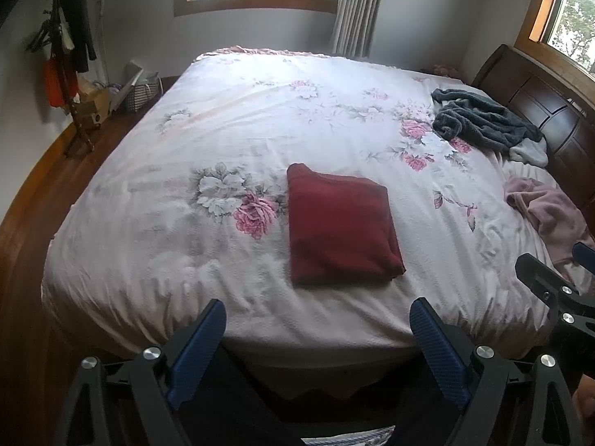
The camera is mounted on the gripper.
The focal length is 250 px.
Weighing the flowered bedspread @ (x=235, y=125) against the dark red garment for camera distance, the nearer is the dark red garment.
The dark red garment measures 24.2 centimetres across.
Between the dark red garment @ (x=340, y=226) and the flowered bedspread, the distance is 55.4 centimetres.
